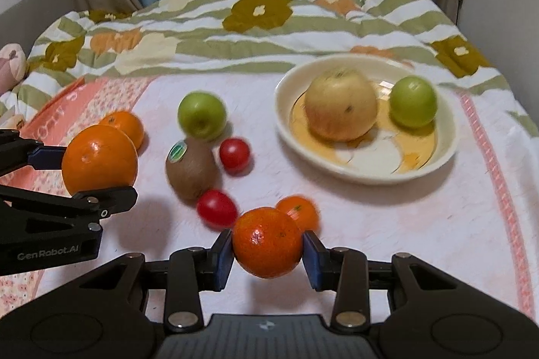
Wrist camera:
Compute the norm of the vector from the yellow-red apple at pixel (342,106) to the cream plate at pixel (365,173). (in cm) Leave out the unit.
6.5

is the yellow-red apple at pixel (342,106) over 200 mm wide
no

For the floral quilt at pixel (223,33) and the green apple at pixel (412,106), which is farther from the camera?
floral quilt

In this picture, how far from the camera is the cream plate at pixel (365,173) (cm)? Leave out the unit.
21.4

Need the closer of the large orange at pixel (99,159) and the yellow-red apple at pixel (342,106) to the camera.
large orange

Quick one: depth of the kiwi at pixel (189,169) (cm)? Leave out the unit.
23.5

